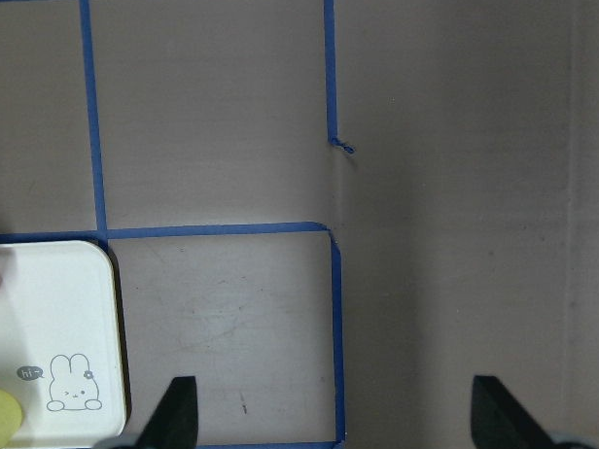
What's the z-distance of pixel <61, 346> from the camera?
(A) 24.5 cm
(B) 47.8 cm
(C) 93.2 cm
B
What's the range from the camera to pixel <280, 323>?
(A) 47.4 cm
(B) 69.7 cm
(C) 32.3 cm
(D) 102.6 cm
A
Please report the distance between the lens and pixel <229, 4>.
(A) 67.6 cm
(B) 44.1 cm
B
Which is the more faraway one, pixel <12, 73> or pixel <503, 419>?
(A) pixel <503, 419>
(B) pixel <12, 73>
B
